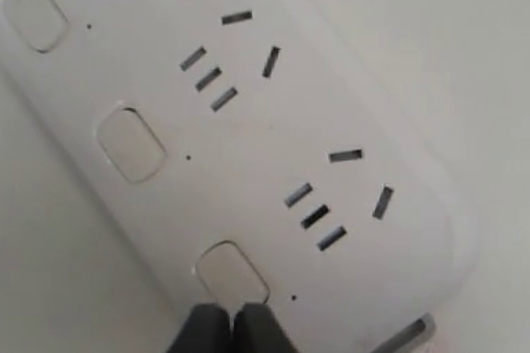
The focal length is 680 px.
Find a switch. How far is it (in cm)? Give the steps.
Position in the image: (33, 13)
Edges: (17, 30), (54, 1)
Size in the image = √((54 − 17)² + (30 − 1)²) = 47 px
Actual size ≈ 1.2 cm
Depth = focal length × actual size ÷ size in the image = 680 × 1.2 ÷ 47 = 17.4 cm
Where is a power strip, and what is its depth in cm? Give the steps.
Position in the image: (258, 168)
Edges: (81, 170), (311, 2)
Size in the image = √((311 − 81)² + (170 − 2)²) = 285 px
Actual size ≈ 6.9 cm
Depth = focal length × actual size ÷ size in the image = 680 × 6.9 ÷ 285 = 16.5 cm
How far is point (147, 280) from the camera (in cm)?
19.5
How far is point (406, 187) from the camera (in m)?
0.151
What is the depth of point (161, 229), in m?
0.167
